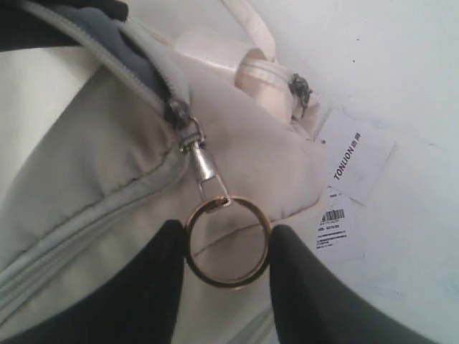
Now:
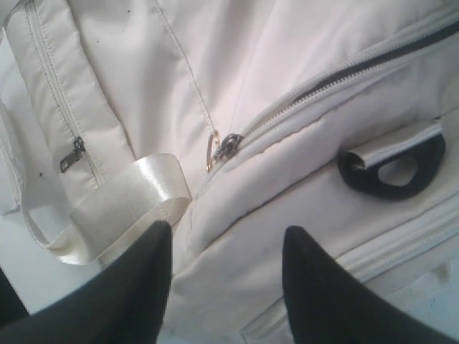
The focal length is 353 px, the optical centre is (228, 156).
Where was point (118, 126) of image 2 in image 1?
out of view
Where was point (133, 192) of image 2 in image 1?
out of view
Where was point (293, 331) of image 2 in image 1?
on the gripper
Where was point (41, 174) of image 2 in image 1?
out of view
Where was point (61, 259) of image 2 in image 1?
out of view
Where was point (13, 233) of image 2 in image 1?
out of view
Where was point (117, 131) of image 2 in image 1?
out of view
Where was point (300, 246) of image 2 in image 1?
on the gripper
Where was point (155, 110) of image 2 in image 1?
out of view
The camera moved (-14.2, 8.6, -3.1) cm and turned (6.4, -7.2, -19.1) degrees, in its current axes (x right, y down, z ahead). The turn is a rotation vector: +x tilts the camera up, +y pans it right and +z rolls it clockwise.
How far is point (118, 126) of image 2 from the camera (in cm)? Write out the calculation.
Match in image 1: out of view, so can't triangulate
Depth: about 27.2 cm
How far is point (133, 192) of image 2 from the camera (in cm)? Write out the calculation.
Match in image 1: out of view, so can't triangulate
Depth: about 23.6 cm
